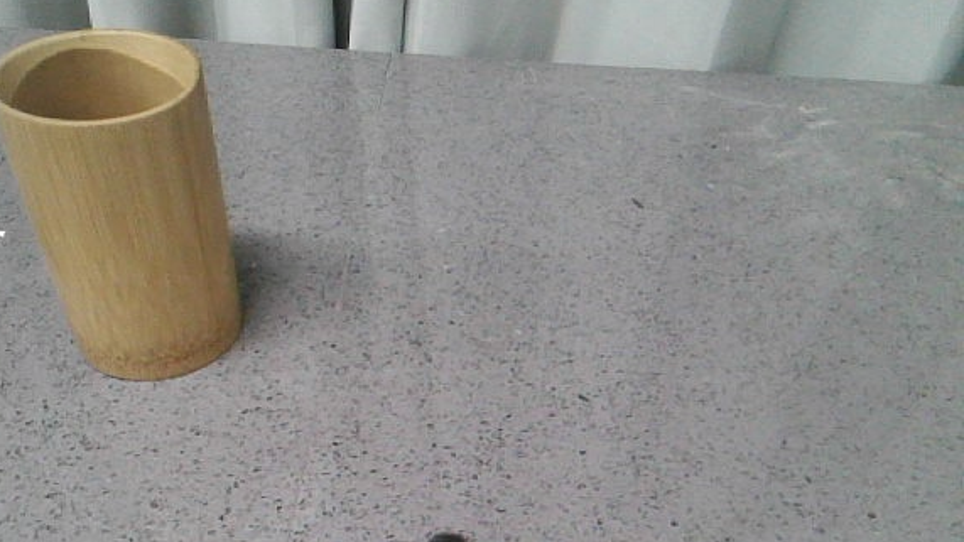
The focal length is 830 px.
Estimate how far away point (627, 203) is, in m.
0.503
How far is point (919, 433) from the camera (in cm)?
37.7
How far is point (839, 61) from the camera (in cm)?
64.9
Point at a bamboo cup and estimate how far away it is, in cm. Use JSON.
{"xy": [129, 95], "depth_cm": 35.8}
